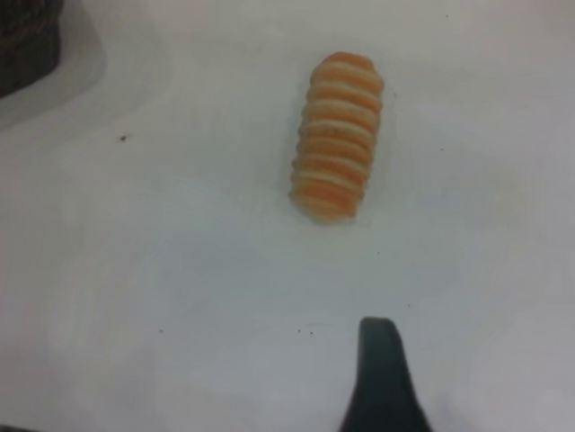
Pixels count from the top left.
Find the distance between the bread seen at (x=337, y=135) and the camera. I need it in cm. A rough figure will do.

roughly 43 centimeters

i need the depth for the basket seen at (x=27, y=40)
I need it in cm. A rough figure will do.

roughly 45 centimeters

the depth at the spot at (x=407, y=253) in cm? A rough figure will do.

roughly 44 centimeters

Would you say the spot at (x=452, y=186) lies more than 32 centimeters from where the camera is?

yes

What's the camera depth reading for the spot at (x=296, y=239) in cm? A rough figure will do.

roughly 45 centimeters

